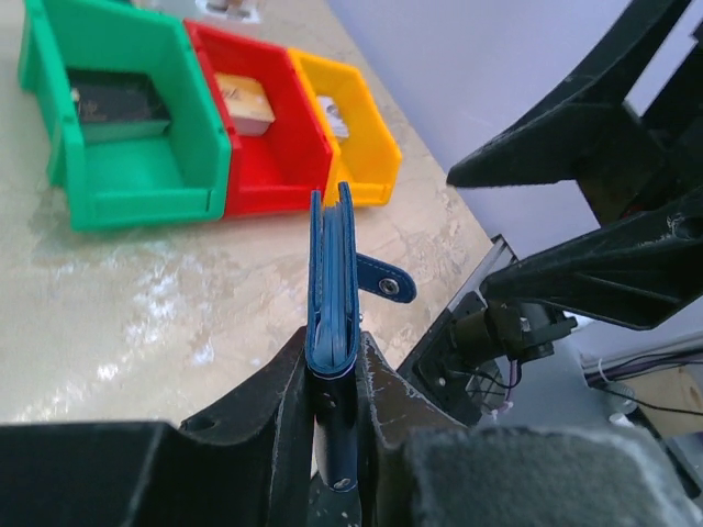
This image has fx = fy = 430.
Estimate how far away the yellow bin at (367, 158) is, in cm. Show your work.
True span ~ 18.2 cm
Opposite edges: (335, 62), (369, 205)
Span in pixels = sqrt((369 - 335)**2 + (205 - 62)**2) = 147 px
Distance = focal length * true span / span in pixels = 430 * 18.2 / 147 = 53.2 cm
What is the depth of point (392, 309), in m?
0.528
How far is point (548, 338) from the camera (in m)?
0.456
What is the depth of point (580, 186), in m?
0.241
